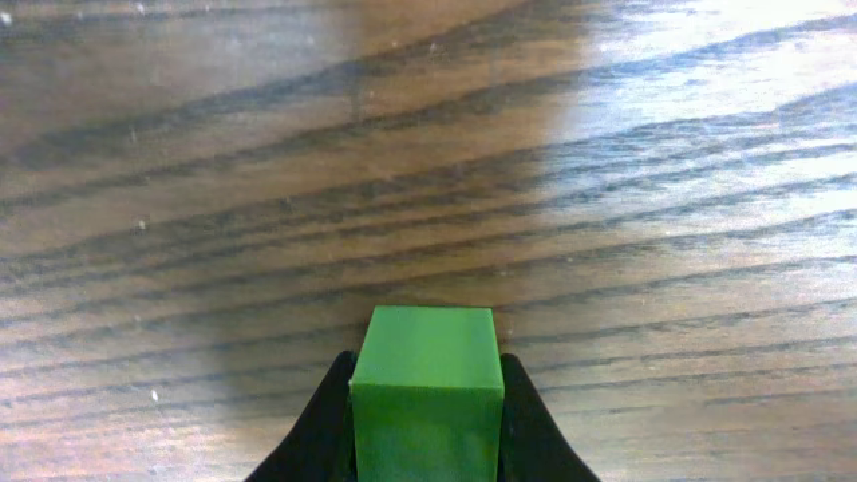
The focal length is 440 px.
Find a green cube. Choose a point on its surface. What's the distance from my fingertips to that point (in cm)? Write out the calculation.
Where the fingertips would meet: pixel (430, 375), depth ~ 9.8 cm
Green cube: pixel (426, 380), depth ~ 7.5 cm
Ahead = object depth - fingertip depth = 7.5 - 9.8 = -2.3 cm
Right of the fingertips ~ -0.1 cm
Down from the fingertips ~ -0.6 cm
Straight-line distance = sqrt(ahead**2 + right**2 + down**2) = sqrt((-2.3)**2 + (-0.1)**2 + (-0.6)**2) = 2.4 cm
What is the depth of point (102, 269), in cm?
9.6
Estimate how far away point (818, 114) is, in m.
0.079
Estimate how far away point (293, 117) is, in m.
0.083
